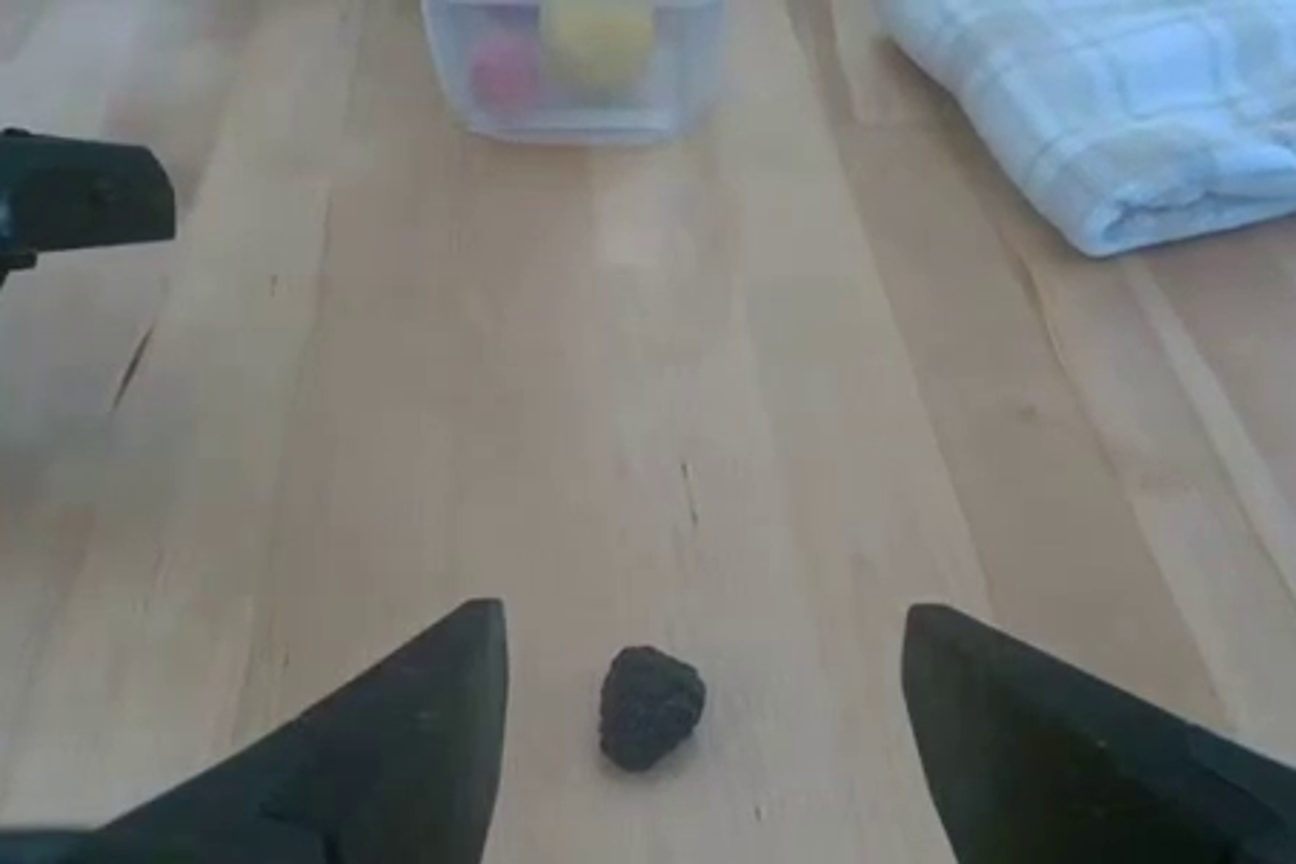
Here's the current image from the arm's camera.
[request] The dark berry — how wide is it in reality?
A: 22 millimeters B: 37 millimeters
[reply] A
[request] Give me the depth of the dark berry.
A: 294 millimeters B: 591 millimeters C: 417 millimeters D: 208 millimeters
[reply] D
